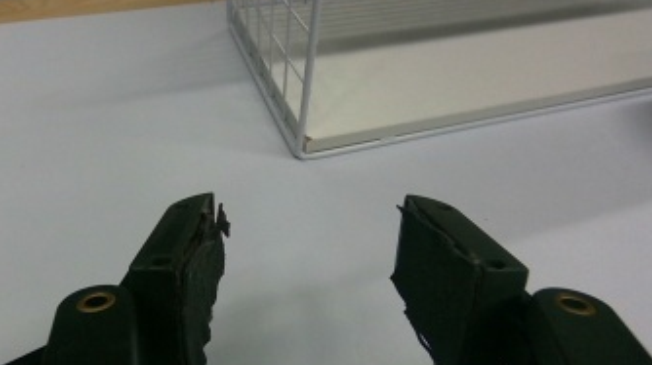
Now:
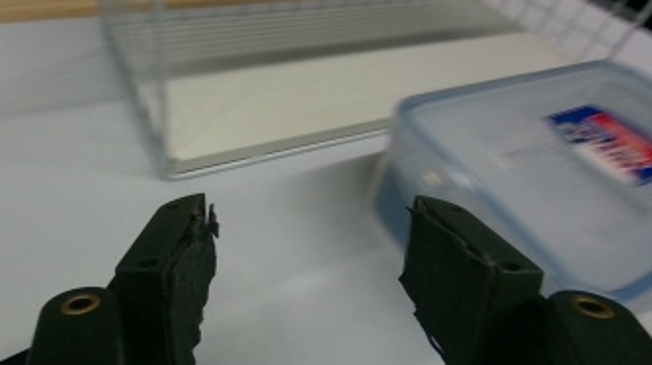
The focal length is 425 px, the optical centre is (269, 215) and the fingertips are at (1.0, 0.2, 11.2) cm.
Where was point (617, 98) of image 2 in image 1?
out of view
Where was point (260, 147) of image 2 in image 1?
[390, 129]
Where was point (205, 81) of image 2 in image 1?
[333, 61]
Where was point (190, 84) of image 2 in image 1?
[321, 64]
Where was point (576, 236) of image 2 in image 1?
out of view
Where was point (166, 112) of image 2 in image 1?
[307, 90]
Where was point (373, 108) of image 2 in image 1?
[506, 90]
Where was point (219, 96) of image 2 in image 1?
[348, 77]
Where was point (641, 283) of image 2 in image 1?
out of view
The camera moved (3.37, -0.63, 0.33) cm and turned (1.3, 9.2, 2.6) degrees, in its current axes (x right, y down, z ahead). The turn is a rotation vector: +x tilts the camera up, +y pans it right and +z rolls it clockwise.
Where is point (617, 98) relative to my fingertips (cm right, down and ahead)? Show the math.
Same point in image 1: out of view, so can't triangulate
Depth by eye ≈ 23.5 cm
Right of the camera ≈ 19.5 cm
Down from the camera ≈ -6.5 cm
Offset = (right, down, depth) - fingertips = (19.5, -6.5, 23.5) - (1.0, 0.2, 11.2) = (18.5, -6.7, 12.3) cm
If I closed now, would that point be between the fingertips? no
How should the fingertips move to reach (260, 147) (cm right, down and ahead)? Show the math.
Same point in image 1: (390, 129)
Lens distortion: small
Without the rotation = (390, 129) rotated by (-1.3, -9.2, -2.6) degrees = (315, 138)
Parallax in x = 315 - 260 = 55 px
Pixels from centre = 315 - 269 = 46 px
Depth = (focal length · move right - pixels from centre · move ahead) / parallax = (425 · 3.37 - 46 · 0.33) / 55 = (1432.25 - 15.18) / 55 = 1417.07 / 55 = 25.8 cm
Right of the camera = (x - centre x) · depth / focal length = (260 - 269) · 25.8 / 425 = -0.5 cm
Down from the camera = (y - centre y) · depth / focal length = (147 - 215) · 25.8 / 425 = -4.1 cm
Offset = (right, down, depth) - fingertips = (-0.5, -4.1, 25.8) - (1.0, 0.2, 11.2) = (-1.5, -4.3, 14.6) cm
If I closed now, would that point be between the fingertips? no
